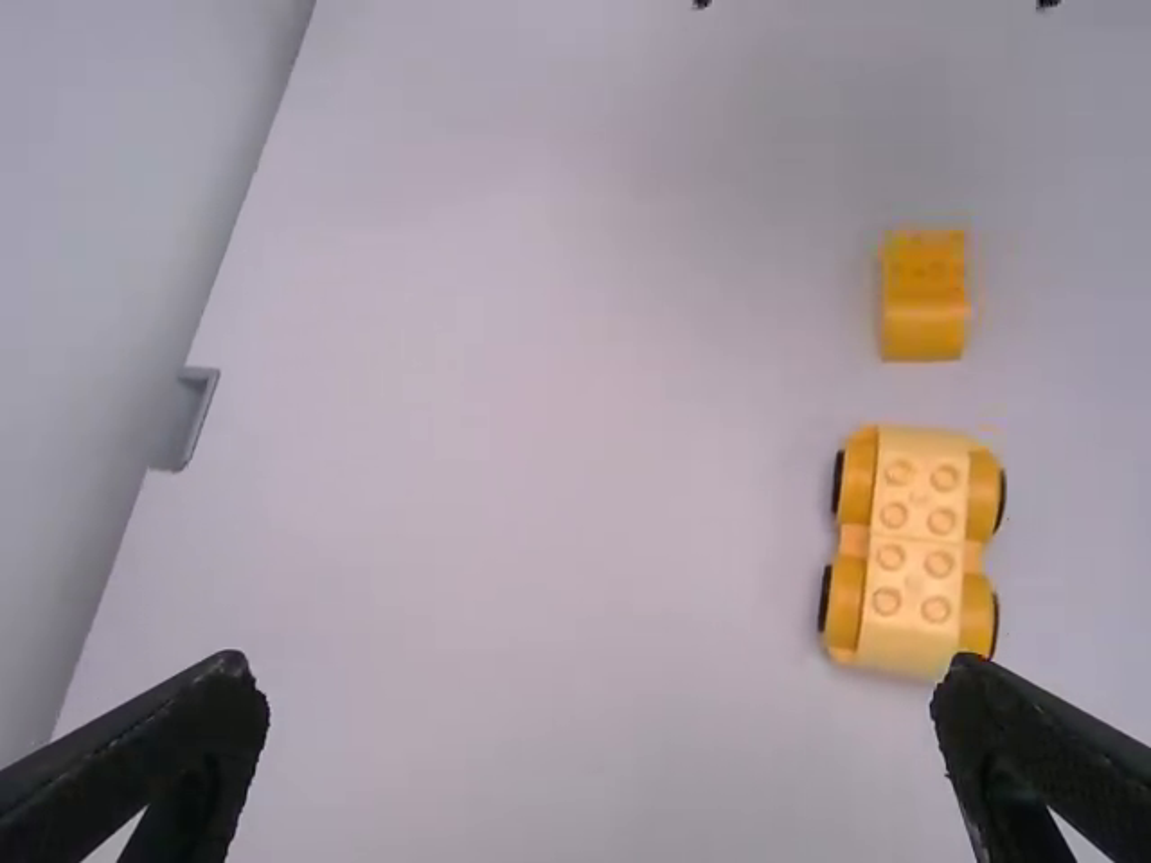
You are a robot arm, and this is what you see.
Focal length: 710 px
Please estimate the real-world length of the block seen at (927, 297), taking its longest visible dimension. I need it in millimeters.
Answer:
57 mm
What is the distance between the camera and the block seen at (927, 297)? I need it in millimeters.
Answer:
292 mm
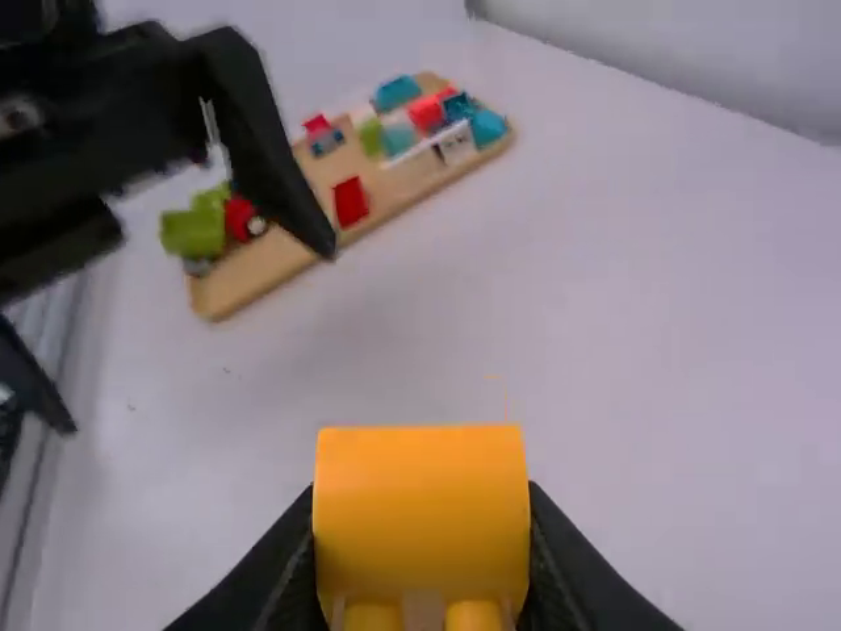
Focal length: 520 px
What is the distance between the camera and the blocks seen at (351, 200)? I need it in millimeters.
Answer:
511 mm
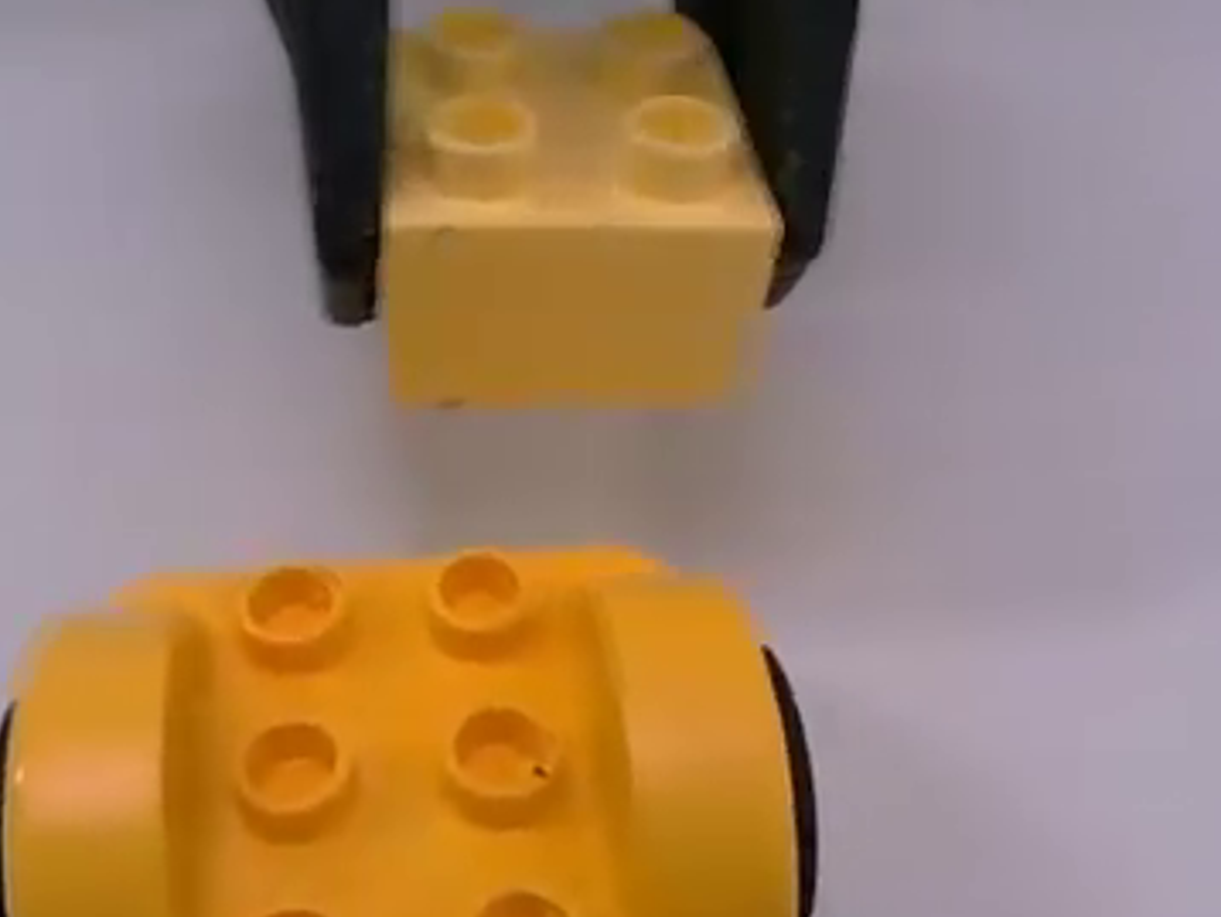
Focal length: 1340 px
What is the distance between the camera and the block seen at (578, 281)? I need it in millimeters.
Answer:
110 mm
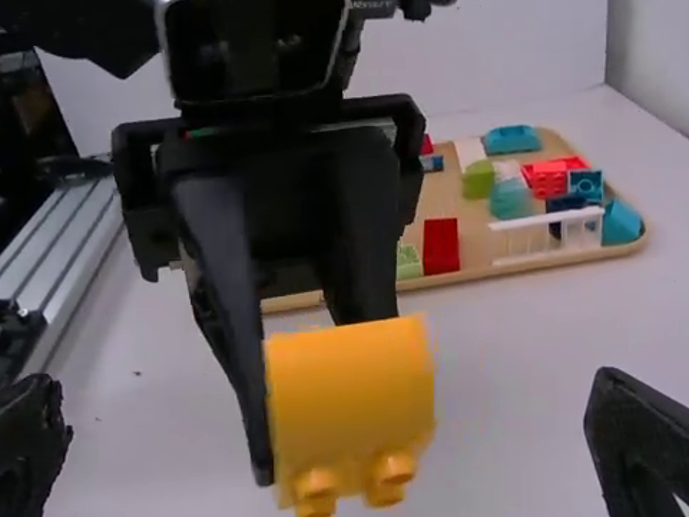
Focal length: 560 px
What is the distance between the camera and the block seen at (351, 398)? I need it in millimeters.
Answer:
105 mm
